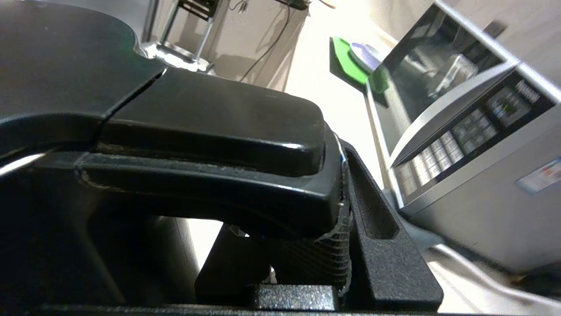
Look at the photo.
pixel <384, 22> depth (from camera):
119.1 centimetres.
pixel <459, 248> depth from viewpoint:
49.4 centimetres.
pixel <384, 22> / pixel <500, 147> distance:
100.9 centimetres.
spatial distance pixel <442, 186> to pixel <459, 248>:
14.6 centimetres.
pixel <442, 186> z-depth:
43.4 centimetres.
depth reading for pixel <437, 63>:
55.3 centimetres.
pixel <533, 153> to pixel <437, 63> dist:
25.8 centimetres.
